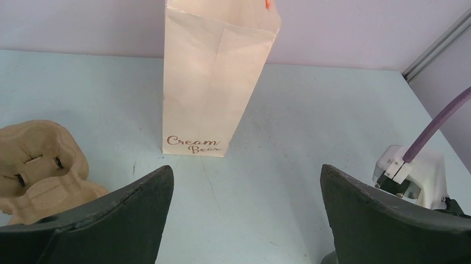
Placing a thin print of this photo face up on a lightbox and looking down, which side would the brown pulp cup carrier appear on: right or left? left
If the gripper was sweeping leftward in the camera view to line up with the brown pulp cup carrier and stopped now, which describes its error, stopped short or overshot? stopped short
